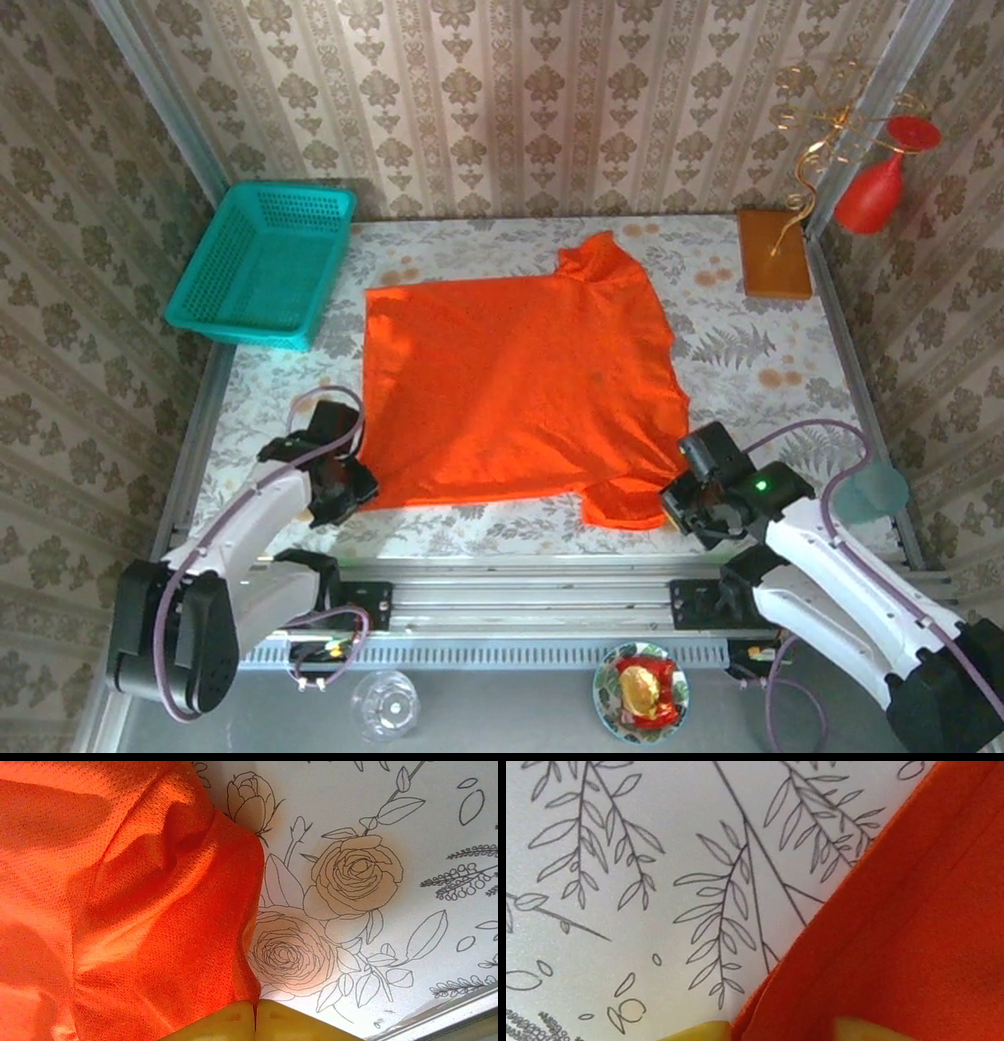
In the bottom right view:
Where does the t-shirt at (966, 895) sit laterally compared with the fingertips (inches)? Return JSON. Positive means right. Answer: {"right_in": 1.5}
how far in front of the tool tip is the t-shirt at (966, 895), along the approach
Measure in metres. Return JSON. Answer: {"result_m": 0.010}
